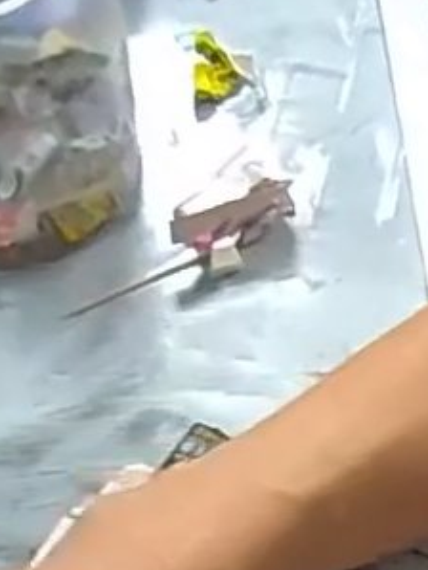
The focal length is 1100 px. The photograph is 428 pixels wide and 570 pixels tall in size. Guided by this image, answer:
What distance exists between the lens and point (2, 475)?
0.372 m

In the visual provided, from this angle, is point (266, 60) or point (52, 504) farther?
point (266, 60)

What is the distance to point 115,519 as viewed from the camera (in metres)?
0.306

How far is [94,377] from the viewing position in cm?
38.9

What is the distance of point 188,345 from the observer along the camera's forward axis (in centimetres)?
39.6

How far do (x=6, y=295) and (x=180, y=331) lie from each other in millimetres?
65

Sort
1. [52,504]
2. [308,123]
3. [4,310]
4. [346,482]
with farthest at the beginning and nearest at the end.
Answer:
1. [308,123]
2. [4,310]
3. [52,504]
4. [346,482]

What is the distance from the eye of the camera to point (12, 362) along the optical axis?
1.288ft

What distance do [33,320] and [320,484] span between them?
5.62 inches

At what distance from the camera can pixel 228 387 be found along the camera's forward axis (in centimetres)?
38.7

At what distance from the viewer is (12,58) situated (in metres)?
0.414

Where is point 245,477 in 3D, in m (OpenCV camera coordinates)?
(0.009, 0.053, 0.305)

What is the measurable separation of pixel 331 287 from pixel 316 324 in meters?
0.016

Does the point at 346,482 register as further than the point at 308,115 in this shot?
No

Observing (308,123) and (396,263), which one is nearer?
(396,263)

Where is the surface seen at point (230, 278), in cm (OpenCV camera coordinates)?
(0.6, -0.2, 40.8)

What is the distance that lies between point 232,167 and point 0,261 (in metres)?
0.103

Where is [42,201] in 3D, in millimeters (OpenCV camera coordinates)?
(-61, -30, 397)

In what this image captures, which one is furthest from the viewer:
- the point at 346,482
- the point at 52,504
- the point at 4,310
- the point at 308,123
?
the point at 308,123

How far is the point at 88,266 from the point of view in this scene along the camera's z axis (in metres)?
0.412

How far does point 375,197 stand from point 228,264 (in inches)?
2.57

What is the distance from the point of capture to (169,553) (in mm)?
285

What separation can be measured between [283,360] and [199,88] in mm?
128
